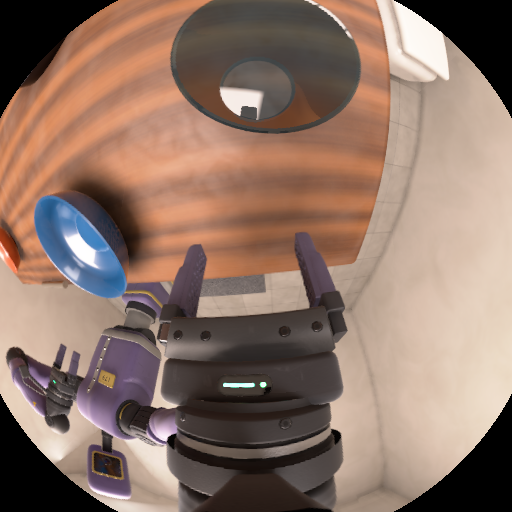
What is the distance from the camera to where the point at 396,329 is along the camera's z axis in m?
1.139

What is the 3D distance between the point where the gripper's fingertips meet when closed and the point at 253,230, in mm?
64

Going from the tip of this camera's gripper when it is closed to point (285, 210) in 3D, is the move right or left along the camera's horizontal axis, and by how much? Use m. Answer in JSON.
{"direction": "right", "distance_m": 0.036}

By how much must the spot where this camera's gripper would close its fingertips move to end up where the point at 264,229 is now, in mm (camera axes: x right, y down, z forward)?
(15, -22, 60)

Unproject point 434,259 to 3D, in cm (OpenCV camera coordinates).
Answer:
(120.4, 2.4, 74.2)

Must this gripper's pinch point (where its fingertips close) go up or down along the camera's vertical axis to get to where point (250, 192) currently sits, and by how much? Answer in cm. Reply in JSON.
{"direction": "up", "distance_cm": 5.3}

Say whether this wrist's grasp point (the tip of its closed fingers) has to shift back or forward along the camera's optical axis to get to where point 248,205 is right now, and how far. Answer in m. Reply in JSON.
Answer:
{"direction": "forward", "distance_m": 0.039}

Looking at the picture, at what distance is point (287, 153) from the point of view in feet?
0.437

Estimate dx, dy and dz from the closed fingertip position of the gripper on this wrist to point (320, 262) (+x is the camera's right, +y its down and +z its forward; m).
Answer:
(0.043, 0.011, -0.032)

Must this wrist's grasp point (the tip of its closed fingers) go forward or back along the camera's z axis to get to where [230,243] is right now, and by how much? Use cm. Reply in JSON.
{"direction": "forward", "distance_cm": 7.2}

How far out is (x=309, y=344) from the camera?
2.24 inches

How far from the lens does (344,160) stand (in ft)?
0.443

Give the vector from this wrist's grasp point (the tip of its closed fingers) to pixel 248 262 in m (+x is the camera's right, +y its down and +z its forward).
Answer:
(-0.004, 0.016, 0.095)

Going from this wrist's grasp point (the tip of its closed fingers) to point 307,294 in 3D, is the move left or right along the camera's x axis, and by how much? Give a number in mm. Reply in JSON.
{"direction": "right", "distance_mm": 36}

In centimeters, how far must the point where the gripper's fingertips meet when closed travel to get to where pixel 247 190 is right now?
6.1

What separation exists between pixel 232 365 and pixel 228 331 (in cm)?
1.4

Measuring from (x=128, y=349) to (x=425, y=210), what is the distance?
1.679 m

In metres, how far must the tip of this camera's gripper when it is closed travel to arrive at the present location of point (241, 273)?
0.115

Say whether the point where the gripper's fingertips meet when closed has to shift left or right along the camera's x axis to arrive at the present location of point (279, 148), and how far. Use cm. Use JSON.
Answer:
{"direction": "right", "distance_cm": 2.6}

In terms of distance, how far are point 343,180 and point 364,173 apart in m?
0.026
